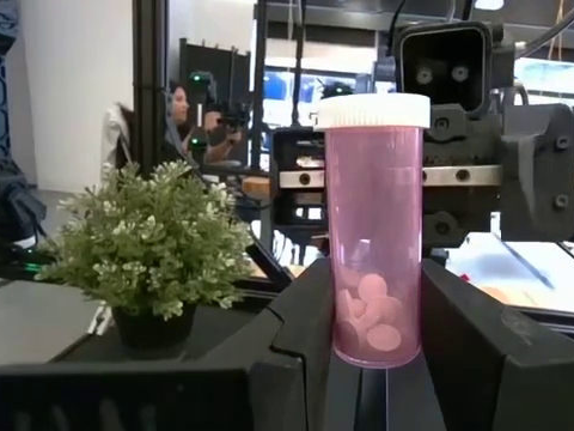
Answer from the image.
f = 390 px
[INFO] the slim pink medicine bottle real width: 2.1 cm.
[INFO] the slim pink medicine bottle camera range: 8.8 cm.
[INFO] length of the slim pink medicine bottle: 6.1 cm.
